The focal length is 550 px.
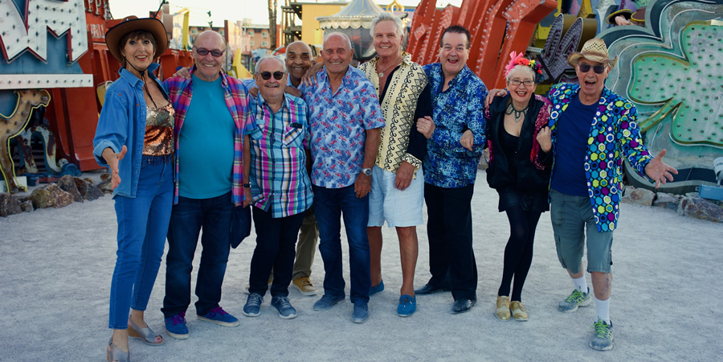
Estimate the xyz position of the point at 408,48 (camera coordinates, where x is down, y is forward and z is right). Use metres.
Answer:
(-3.39, 13.98, 1.20)

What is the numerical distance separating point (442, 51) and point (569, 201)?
1382mm

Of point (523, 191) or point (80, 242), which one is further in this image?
point (80, 242)

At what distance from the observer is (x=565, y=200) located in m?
3.73

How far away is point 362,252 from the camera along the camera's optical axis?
3.99m

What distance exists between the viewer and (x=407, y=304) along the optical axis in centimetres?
400

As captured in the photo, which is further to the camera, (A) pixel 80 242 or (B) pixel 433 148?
(A) pixel 80 242

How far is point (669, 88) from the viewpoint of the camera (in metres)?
8.14

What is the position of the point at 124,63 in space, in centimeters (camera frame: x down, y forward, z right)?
(-69, 321, -140)

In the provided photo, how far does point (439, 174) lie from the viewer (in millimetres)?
4039

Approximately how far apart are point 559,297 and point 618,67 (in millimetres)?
5417

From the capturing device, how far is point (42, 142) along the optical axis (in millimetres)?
9070

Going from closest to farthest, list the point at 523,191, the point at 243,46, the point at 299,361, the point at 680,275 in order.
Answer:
the point at 299,361, the point at 523,191, the point at 680,275, the point at 243,46

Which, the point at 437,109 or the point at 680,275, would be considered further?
the point at 680,275

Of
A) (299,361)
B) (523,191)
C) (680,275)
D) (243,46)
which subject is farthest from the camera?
(243,46)

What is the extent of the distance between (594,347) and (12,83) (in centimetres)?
746

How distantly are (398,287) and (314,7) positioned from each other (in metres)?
37.6

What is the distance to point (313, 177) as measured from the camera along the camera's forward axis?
12.8 ft

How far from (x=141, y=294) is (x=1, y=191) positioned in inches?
210

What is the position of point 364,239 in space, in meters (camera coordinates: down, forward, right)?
(0.43, 3.99, 0.02)

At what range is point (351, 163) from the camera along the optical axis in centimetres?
383

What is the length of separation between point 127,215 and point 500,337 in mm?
2460

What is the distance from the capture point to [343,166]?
3803mm
